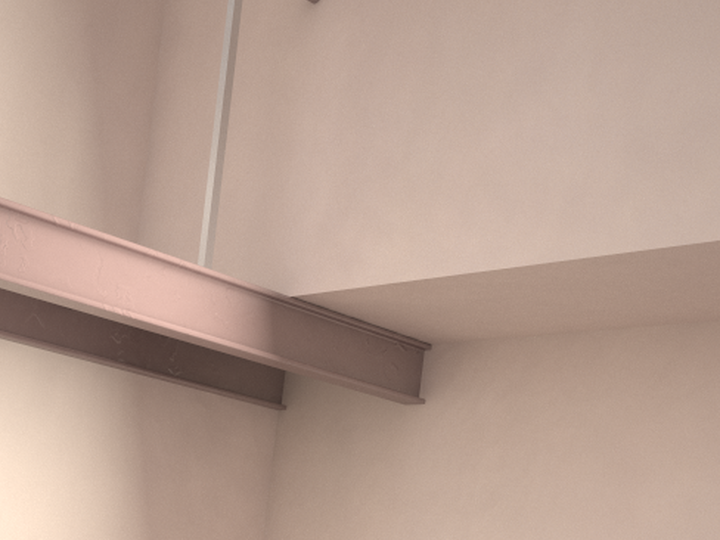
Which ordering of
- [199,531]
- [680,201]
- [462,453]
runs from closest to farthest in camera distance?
[680,201], [462,453], [199,531]

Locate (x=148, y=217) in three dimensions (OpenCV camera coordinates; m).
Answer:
(-0.75, -0.18, 4.88)

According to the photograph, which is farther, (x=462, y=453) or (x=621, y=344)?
(x=462, y=453)

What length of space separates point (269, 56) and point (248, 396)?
47.0 inches

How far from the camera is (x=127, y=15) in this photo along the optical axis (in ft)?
16.3

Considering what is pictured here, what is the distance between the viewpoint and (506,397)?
4443 mm

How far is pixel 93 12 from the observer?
4866mm

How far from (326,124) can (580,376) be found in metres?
1.10

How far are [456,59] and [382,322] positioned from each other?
2.88 feet

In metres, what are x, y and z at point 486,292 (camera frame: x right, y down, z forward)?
(0.36, 0.07, 3.97)

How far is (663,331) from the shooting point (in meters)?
4.12

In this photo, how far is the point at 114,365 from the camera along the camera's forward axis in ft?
15.0

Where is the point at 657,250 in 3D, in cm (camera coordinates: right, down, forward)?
(72, -4, 341)

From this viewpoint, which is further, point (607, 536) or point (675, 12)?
point (607, 536)

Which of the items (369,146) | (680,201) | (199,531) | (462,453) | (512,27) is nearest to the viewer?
(680,201)

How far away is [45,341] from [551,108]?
5.84 feet

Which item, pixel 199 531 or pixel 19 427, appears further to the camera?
pixel 199 531

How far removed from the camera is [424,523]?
453cm

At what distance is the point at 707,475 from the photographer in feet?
12.7

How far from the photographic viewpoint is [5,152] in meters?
4.53

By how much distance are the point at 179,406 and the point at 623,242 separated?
6.38 ft

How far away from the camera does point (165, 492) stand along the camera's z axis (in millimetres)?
4731

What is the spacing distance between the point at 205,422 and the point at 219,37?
131 centimetres
